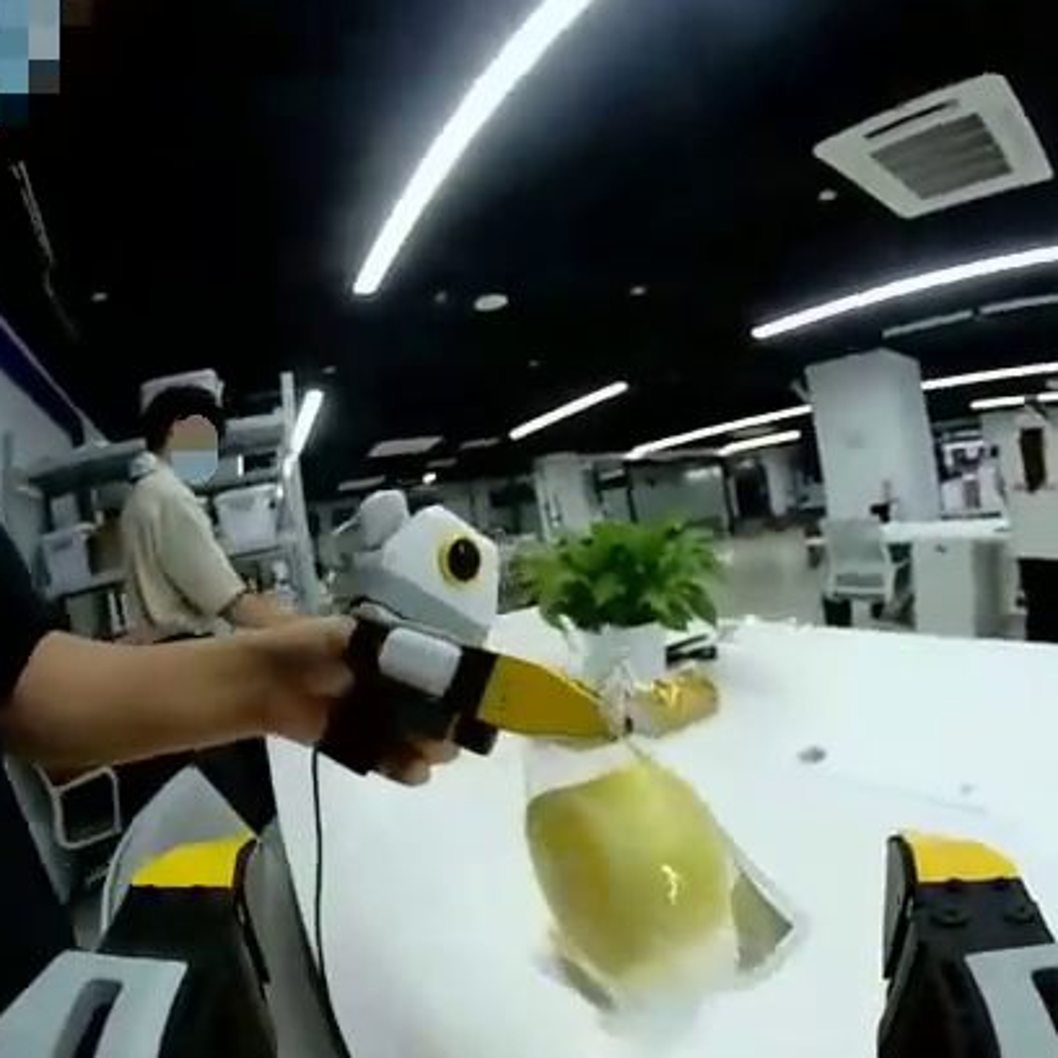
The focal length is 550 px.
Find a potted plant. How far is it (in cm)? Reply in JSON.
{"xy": [623, 582], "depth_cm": 92.8}
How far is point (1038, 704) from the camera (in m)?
0.56
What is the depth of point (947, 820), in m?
0.41
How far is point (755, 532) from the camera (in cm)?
544.4
